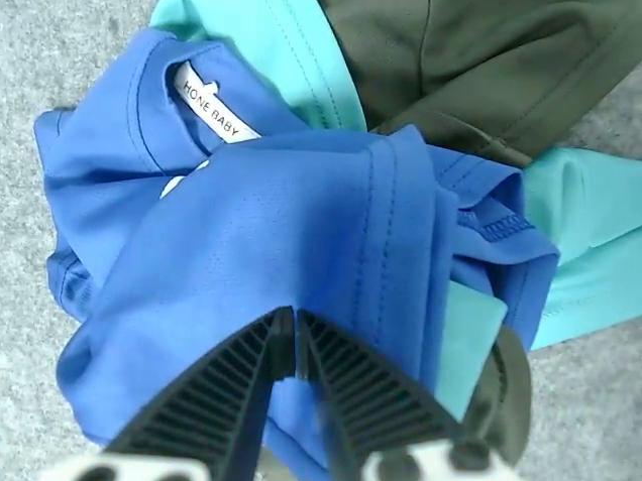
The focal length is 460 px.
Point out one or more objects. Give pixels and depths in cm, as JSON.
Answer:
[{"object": "blue shirt", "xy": [301, 231], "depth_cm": 14.6}]

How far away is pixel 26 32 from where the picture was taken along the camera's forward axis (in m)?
0.215

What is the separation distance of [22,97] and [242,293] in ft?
0.546

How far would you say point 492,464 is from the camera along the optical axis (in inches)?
2.93

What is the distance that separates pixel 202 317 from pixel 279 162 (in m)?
0.057

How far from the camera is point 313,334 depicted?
0.397 feet

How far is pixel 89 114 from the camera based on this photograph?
0.189m

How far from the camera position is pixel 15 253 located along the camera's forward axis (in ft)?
0.794

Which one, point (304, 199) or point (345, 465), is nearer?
point (345, 465)

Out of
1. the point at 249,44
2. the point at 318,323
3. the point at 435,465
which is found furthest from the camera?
the point at 249,44

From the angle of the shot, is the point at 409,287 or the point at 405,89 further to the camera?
the point at 405,89

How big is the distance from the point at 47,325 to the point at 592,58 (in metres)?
0.291

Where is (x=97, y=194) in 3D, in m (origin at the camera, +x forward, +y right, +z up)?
(0.196, -0.096, 0.020)

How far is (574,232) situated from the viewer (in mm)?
205

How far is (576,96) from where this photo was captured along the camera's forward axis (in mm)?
196

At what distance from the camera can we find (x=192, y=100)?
184 millimetres

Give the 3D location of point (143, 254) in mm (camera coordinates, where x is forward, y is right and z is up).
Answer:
(161, -62, -5)

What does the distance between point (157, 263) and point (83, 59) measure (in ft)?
0.408
